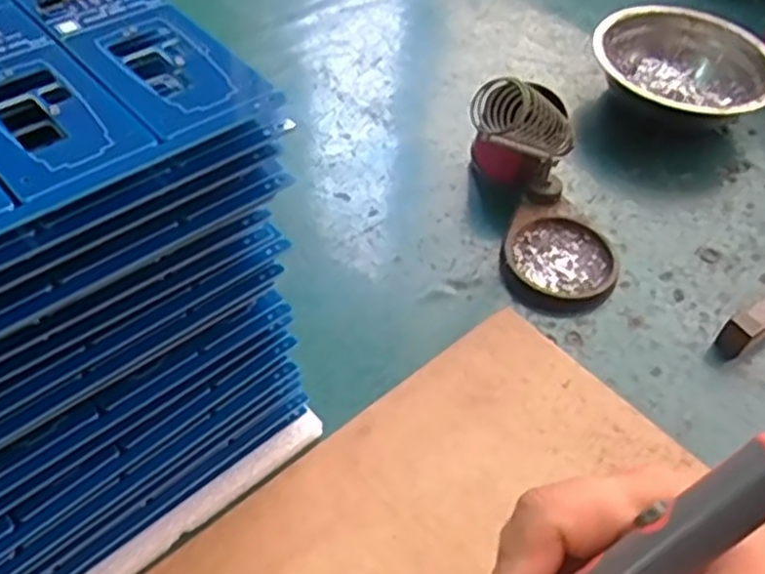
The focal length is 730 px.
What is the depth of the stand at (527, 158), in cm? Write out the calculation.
Edge pixels: (498, 77), (573, 302)
True size ≈ 13.3 cm
Size in the image = sqrt((573 - 498)^2 + (302 - 77)^2) = 237 px
Distance = focal length * true size / size in the image = 730 * 13.3 / 237 = 41.0 cm
